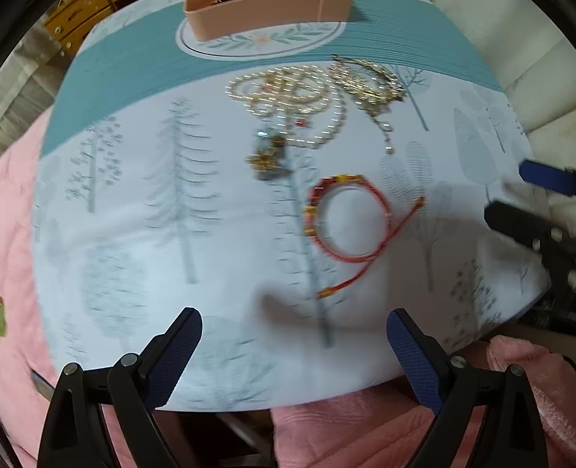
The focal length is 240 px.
1. Depth reading at the spot at <449, 346>?
1) 0.15 m
2) 0.07 m
3) 0.04 m
1) 0.15 m
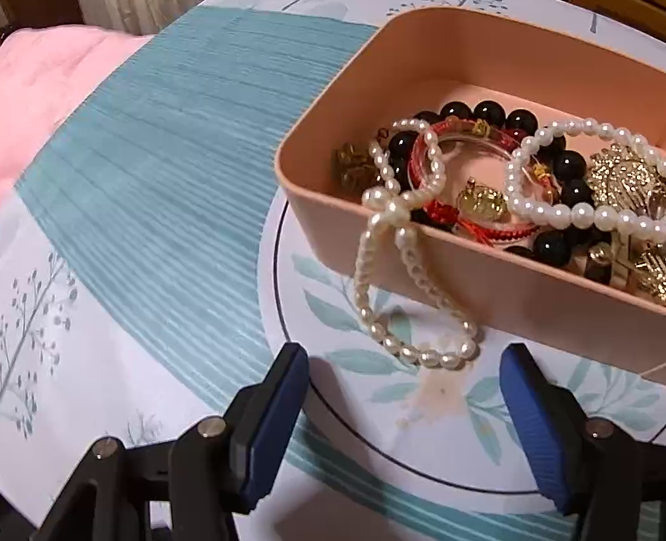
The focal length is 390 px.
2. Depth reading at the spot at <186, 224>?
1) 0.34 m
2) 0.17 m
2) 0.17 m
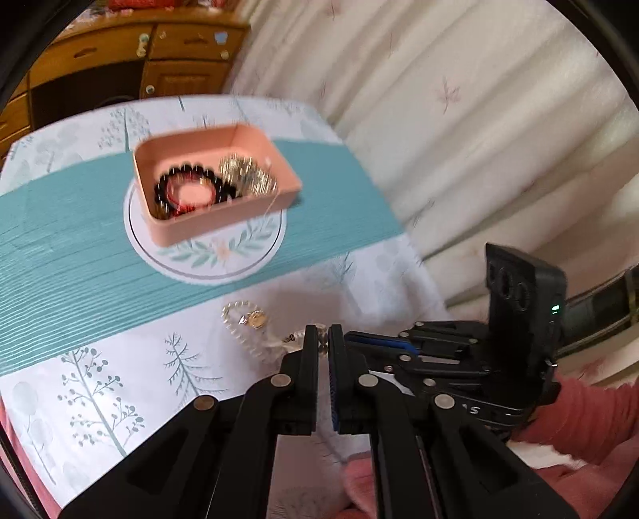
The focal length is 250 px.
3. Depth reading at the spot at <410, 141>?
1) 0.77 m
2) 0.39 m
3) 0.20 m
2) 0.39 m
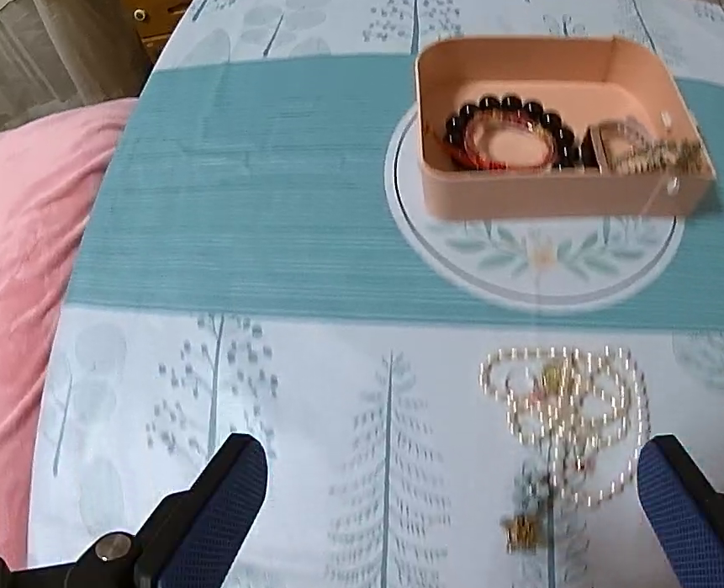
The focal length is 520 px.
4. Depth reading at the spot at <518, 441>?
1) 0.45 m
2) 0.25 m
2) 0.25 m
